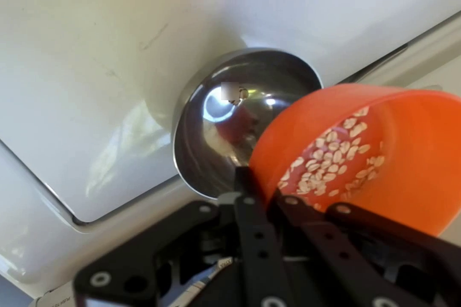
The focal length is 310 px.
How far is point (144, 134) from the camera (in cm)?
27.0
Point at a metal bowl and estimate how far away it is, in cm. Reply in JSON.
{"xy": [220, 126], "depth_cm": 26.4}
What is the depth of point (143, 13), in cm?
22.4
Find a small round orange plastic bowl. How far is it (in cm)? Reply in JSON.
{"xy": [414, 194], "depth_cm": 18.3}
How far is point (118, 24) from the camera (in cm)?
22.3
